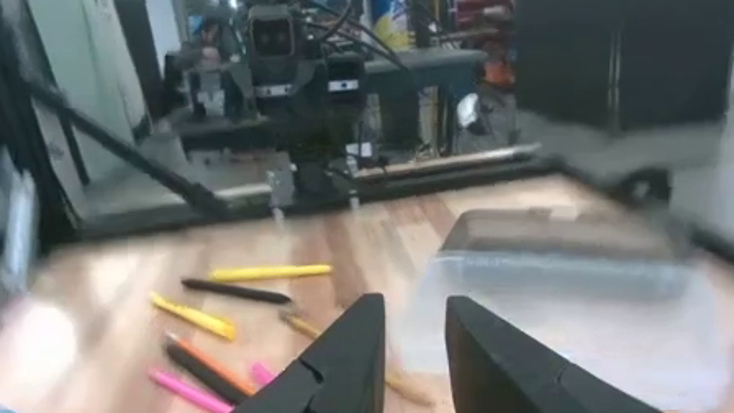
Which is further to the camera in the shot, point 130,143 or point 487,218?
point 130,143

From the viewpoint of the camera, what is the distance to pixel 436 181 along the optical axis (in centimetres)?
77.8

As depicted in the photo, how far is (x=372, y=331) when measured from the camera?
85 millimetres

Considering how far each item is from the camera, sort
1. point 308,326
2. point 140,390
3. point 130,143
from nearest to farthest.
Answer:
point 140,390, point 308,326, point 130,143

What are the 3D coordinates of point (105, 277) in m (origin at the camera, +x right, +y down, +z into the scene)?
(-0.306, 0.084, 0.617)

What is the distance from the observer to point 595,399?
0.063 m

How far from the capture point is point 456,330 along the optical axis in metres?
0.094

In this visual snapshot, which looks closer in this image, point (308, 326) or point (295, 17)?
point (308, 326)

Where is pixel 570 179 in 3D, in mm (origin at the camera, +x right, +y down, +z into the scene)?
(291, -38, 760)

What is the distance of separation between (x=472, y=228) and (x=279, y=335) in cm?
24.5

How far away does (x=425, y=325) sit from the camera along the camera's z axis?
0.420m

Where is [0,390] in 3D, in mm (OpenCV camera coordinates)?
(-298, 150, 424)

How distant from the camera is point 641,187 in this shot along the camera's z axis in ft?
2.122

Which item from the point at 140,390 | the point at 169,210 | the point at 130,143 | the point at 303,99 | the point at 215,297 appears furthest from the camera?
the point at 169,210

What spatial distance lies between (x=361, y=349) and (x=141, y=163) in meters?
0.712

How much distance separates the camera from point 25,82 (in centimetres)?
66.8

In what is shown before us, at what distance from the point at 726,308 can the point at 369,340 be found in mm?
448

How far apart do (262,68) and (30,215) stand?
37.3 cm

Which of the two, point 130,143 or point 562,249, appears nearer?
point 562,249

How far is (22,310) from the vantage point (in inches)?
22.11

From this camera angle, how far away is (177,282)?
58.3 cm

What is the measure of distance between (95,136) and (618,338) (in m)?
0.660

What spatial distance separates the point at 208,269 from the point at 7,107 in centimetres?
33.4
